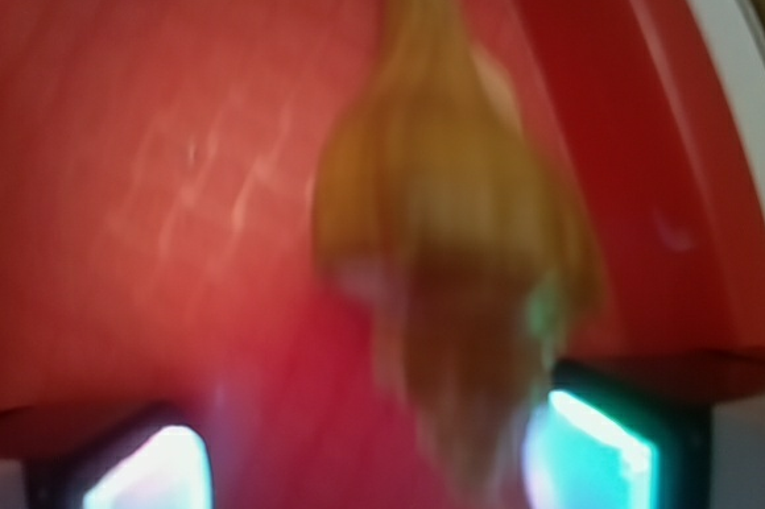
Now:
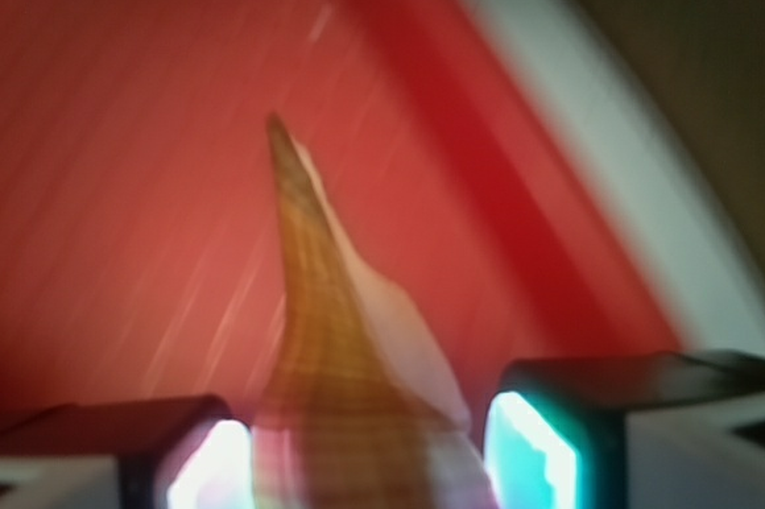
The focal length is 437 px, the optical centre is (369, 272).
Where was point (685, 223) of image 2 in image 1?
[720, 2]
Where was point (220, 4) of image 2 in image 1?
out of view
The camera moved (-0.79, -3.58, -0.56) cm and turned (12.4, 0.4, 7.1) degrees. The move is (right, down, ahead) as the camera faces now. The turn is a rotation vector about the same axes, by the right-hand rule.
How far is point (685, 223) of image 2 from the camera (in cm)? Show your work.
In image 1: (720, 2)
Lens distortion: too large to triangulate
Depth ≈ 10.1 cm
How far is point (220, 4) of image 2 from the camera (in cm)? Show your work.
In image 1: out of view, so can't triangulate
Depth ≈ 9.8 cm
